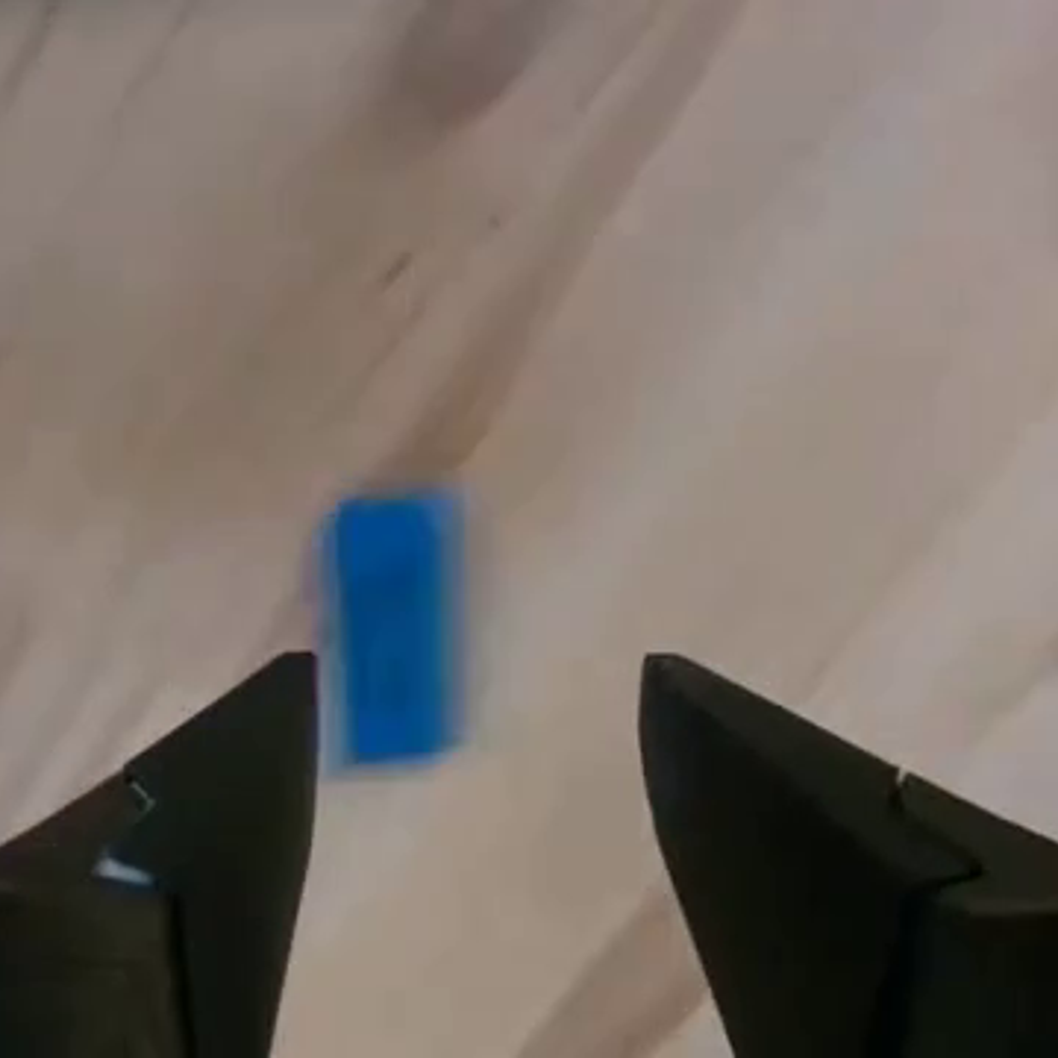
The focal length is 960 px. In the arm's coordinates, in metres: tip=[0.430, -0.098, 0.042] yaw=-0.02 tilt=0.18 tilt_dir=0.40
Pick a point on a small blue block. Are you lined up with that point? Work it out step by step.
Small blue block: pixel (398, 624)
Where the gripper would land: (424, 567)
Offset right in the image ≈ -0.005 m
Offset up in the image ≈ -0.010 m
Image right, in the arm's axes = (cos(yaw), sin(yaw)) = (cos(-0.02), sin(-0.02)) = (1.000, -0.020)
Image up, in the arm's axes = (-sin(yaw), cos(yaw)) = (0.020, 1.000)
Move = offset right × image right + offset up × image up = -0.005 × (1.000, -0.020) + (-0.010) × (0.020, 1.000) = (-0.005, -0.010) m
New position = tip + move = (0.430, -0.098) + (-0.005, -0.010) = (0.425, -0.108) m
Length of the move = √((-0.005)² + (-0.010)²) = 0.011 m
Lined up (within 0.02 m)? 0.011 < 0.02, so yes
